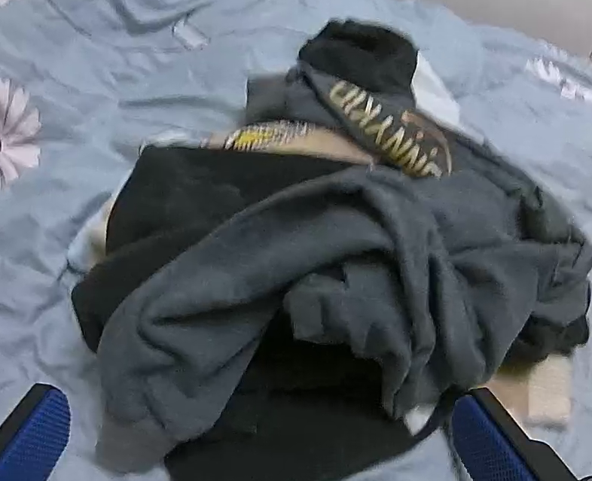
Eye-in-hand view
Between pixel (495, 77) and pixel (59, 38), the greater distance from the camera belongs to pixel (495, 77).
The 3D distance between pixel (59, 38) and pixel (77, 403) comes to 45.0 centimetres.
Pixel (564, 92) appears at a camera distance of 64.5 centimetres.
